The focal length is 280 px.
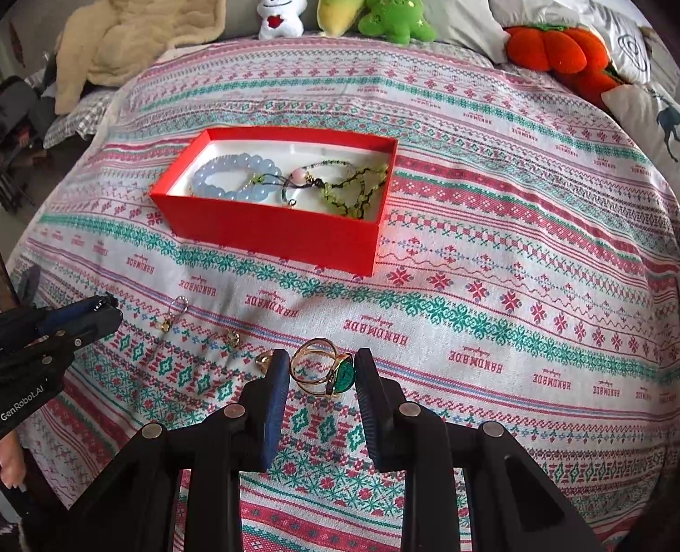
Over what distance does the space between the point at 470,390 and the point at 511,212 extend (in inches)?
6.45

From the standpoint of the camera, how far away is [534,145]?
274 millimetres

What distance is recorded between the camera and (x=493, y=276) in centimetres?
19.0

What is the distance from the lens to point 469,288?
181mm

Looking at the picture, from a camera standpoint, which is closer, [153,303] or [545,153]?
[153,303]

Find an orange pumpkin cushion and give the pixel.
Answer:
[554, 48]

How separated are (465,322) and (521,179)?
189 mm

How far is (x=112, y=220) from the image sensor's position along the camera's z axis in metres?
0.215

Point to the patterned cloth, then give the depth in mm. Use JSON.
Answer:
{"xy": [490, 275], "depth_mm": 191}

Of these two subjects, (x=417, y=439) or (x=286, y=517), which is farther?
(x=286, y=517)

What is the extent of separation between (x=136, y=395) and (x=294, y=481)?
128 mm

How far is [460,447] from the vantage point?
0.062 metres

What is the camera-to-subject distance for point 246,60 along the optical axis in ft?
1.200

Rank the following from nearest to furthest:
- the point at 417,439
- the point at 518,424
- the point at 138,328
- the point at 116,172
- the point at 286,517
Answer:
the point at 417,439 → the point at 286,517 → the point at 518,424 → the point at 138,328 → the point at 116,172

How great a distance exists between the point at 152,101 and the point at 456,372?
0.667m

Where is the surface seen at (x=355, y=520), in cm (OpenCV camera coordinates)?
(1.1, 13.5, 11.0)

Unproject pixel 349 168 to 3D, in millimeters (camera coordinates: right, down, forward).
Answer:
(8, -83, 205)

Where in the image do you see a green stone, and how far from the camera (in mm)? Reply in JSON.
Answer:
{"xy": [344, 375], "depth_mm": 126}

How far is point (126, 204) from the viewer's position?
0.752 ft

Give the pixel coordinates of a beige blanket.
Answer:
(127, 29)

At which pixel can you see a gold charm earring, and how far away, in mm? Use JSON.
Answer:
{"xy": [173, 316], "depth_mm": 188}

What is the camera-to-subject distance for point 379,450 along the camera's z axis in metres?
0.065
